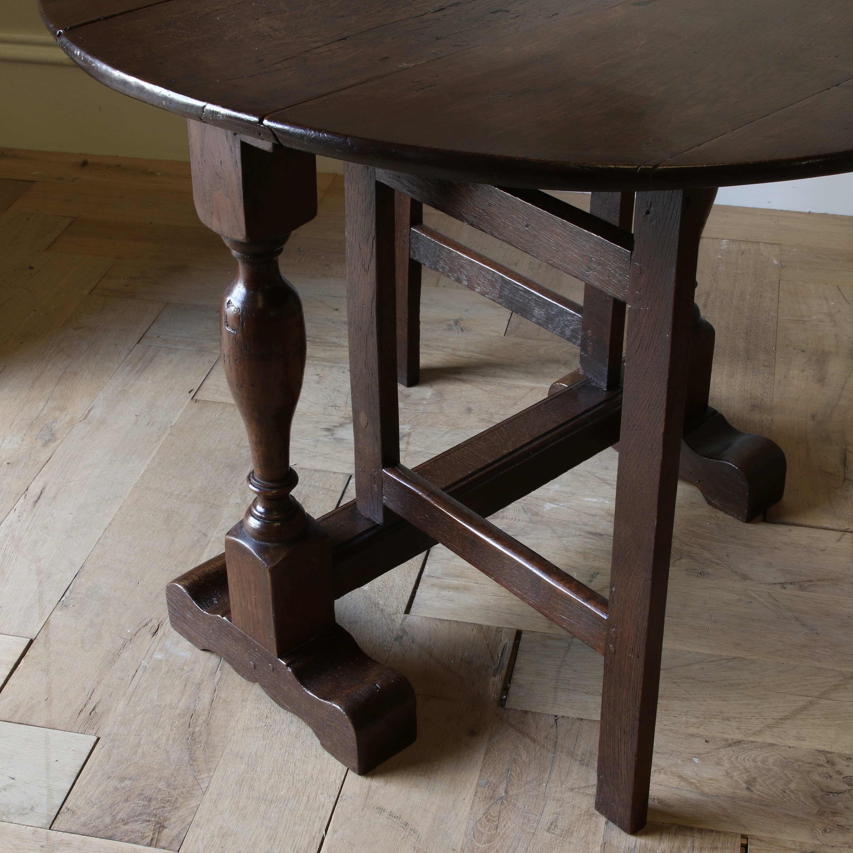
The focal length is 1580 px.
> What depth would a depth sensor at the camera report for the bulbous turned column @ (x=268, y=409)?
about 153 centimetres
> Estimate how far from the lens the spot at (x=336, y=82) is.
about 131 centimetres
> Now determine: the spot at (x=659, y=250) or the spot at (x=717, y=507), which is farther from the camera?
the spot at (x=717, y=507)
